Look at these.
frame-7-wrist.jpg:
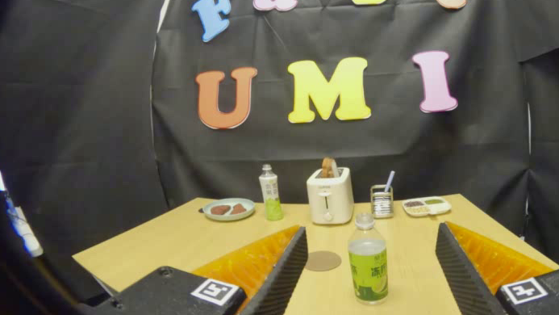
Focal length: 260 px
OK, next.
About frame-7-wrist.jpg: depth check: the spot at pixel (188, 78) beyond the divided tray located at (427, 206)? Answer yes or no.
yes
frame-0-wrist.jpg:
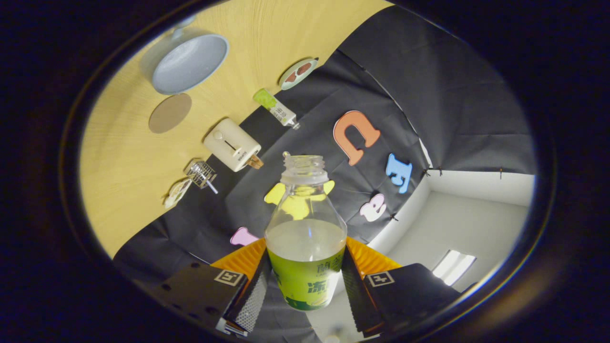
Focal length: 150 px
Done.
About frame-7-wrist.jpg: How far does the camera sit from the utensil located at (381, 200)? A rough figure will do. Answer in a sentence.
The depth is 789 mm.
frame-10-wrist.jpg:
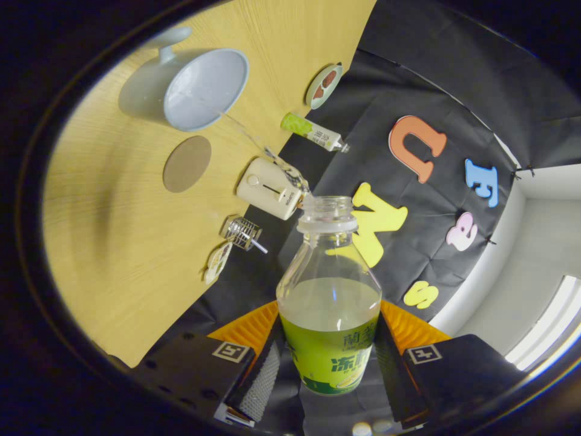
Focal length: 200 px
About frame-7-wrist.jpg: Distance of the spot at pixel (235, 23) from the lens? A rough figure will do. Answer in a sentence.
It's roughly 1128 mm from the lens.
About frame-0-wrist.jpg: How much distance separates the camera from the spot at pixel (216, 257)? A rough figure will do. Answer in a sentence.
The spot at pixel (216, 257) sits about 769 mm away.
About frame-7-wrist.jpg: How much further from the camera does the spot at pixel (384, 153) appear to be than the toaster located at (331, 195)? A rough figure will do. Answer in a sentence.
It's 191 mm farther away.
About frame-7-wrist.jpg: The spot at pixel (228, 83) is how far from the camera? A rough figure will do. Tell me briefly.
About 1158 mm from the camera.
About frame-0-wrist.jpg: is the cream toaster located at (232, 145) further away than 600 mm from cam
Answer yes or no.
no
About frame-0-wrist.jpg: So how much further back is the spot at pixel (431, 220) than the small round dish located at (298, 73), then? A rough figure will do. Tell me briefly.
692 mm.
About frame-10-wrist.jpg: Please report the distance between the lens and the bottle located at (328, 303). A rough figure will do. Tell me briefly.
87 mm, roughly.
